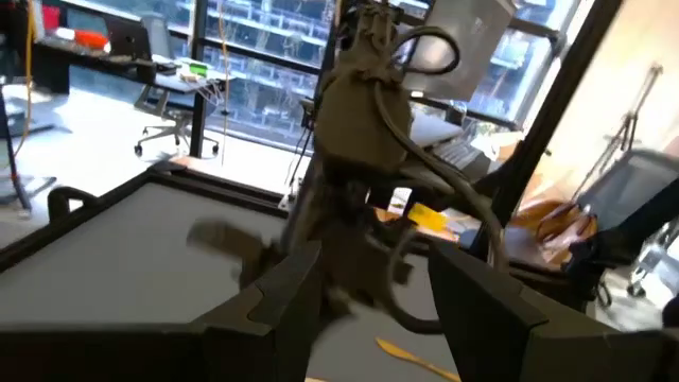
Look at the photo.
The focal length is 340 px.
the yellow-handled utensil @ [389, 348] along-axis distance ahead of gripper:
287 mm.
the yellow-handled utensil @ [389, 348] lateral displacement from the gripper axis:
Right: 56 mm.
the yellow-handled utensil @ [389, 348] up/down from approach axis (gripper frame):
Down: 317 mm.
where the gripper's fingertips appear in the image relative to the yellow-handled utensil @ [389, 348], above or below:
Above.
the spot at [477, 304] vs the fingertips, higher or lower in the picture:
Lower.
